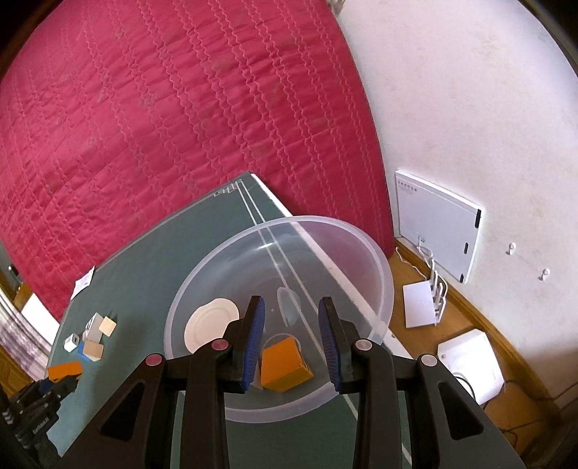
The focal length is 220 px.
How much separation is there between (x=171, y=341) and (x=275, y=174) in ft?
1.98

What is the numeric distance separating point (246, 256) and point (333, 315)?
205 mm

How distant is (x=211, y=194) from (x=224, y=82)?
1.140ft

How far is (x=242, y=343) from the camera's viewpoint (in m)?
0.08

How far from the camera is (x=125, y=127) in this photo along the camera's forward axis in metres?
0.46

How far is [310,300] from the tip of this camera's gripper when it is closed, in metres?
0.09

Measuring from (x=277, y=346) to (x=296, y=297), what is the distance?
6.8 cm

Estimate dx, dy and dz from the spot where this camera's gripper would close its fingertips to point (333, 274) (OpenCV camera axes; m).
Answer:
(0.045, -0.006, 0.100)

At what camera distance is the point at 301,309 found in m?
0.21

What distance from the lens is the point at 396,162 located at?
759mm

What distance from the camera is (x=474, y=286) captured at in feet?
1.95

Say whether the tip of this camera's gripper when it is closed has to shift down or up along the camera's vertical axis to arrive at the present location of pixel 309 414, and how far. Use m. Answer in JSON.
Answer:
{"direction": "down", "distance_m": 0.088}

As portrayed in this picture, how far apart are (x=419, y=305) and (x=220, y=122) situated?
1.02m

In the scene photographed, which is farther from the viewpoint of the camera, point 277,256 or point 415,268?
point 415,268

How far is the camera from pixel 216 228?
40.9 cm

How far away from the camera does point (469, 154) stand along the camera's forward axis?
42.2 centimetres

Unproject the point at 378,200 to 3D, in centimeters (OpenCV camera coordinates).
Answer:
(37.7, -18.9, 88.7)

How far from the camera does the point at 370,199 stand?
0.87m

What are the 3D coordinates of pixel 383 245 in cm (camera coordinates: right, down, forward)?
(45.7, 0.6, 102.6)

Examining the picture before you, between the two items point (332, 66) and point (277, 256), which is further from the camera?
point (332, 66)

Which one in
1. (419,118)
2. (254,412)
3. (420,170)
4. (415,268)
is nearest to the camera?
(254,412)

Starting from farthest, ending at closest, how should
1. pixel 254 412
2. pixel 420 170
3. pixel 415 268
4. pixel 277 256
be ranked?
pixel 415 268 → pixel 420 170 → pixel 277 256 → pixel 254 412

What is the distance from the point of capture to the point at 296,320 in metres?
0.20

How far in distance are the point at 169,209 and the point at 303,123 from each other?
1.665 ft

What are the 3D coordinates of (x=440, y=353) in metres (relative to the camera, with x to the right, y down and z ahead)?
(0.561, 0.408, 0.620)

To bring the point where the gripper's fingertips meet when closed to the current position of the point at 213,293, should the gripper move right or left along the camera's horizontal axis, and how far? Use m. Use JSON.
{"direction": "left", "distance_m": 0.094}

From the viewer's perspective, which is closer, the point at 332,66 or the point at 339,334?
the point at 339,334
